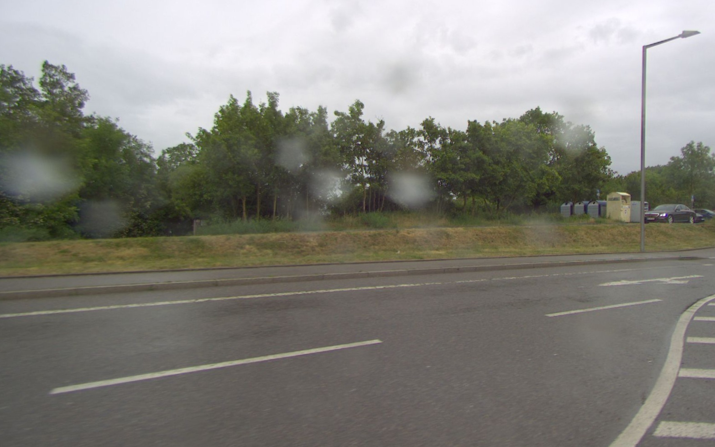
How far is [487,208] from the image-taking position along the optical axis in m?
28.3

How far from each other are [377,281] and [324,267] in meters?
1.59

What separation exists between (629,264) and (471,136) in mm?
14715

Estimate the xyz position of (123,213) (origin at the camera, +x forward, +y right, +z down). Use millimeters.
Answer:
(28839, -14442, -594)

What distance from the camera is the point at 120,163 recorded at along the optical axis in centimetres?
2735

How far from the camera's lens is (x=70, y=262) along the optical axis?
9869 mm

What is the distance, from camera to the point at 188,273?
9206mm

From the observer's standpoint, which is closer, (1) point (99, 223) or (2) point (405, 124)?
(2) point (405, 124)

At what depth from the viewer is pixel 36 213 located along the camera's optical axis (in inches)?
646

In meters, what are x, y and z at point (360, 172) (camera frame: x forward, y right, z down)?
(22.16, 0.16, -2.42)

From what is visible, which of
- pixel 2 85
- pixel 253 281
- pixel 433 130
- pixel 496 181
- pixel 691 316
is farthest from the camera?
pixel 2 85

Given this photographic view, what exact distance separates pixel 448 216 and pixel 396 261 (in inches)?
542

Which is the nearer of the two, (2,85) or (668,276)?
(668,276)

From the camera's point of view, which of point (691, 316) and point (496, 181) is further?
point (496, 181)

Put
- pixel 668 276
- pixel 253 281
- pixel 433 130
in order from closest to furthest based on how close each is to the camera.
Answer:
pixel 253 281
pixel 668 276
pixel 433 130

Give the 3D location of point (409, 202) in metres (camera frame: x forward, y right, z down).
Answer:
(27.90, 3.25, -1.24)

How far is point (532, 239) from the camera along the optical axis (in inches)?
681

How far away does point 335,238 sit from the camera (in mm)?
13692

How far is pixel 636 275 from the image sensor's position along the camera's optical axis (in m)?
10.4

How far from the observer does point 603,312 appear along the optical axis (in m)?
6.50

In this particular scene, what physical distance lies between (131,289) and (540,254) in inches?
461

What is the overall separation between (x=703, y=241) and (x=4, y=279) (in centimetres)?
2634

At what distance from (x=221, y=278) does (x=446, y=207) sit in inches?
788
